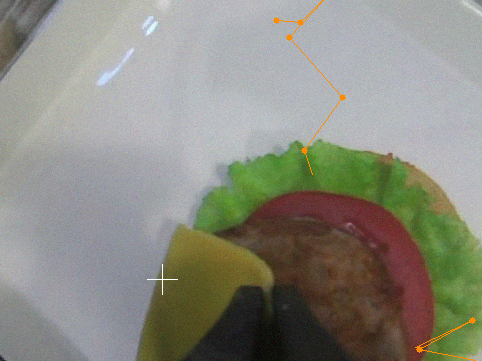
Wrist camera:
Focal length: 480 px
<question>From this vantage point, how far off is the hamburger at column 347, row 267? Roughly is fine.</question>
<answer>Roughly 163 mm from the viewpoint.</answer>
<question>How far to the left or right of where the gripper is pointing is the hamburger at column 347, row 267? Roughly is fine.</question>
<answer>Should be 27 mm to the right.</answer>
